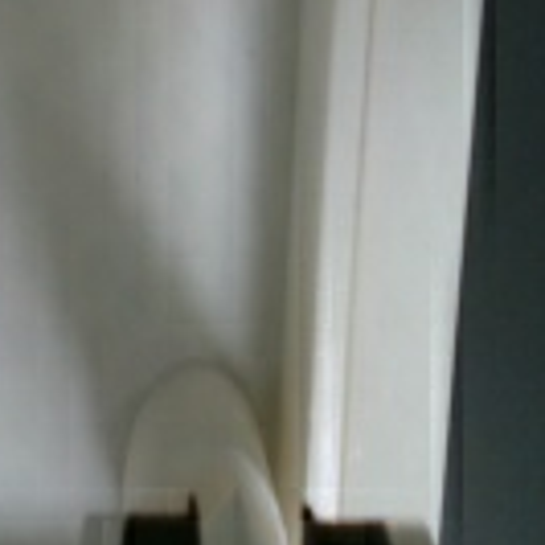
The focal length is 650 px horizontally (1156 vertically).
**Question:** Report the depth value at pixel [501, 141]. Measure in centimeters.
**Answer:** It's 15.9 centimeters away.

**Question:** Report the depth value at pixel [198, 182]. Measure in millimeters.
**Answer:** The depth is 143 millimeters.

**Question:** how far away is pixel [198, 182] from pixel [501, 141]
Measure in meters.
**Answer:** Roughly 0.072 meters.

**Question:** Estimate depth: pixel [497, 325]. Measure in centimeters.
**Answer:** It's 16.6 centimeters away.

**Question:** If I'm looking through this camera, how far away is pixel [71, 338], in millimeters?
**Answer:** I'd estimate 142 millimeters.

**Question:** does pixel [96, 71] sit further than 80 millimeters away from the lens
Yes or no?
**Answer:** Yes.

